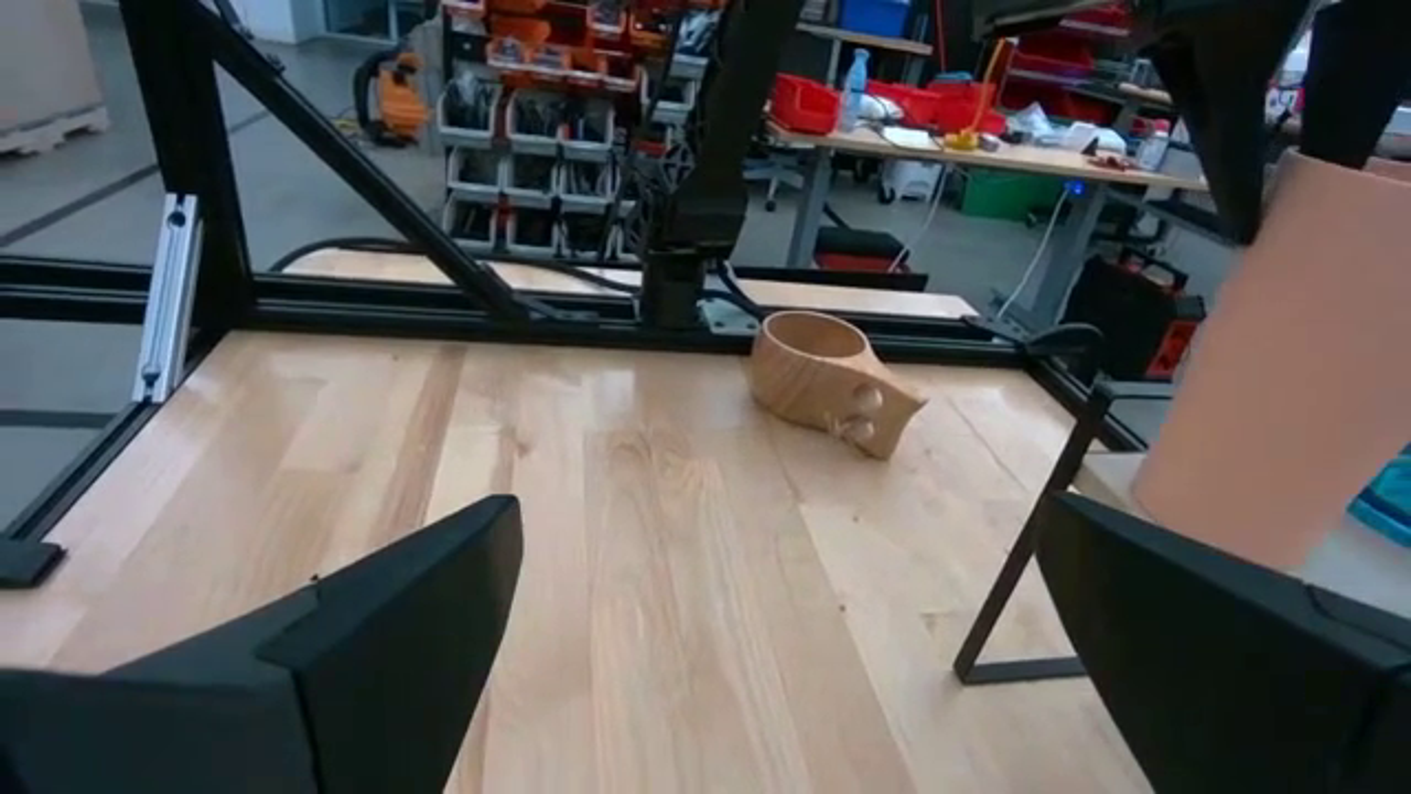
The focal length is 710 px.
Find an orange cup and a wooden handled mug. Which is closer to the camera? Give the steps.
Orange cup: at (1266, 362), depth ≈ 22.7 cm
Wooden handled mug: at (834, 378), depth ≈ 52.9 cm
Compare the depths: 22.7 < 52.9
Closer: orange cup
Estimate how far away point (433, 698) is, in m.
0.080
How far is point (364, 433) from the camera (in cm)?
47.6
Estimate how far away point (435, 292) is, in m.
0.623
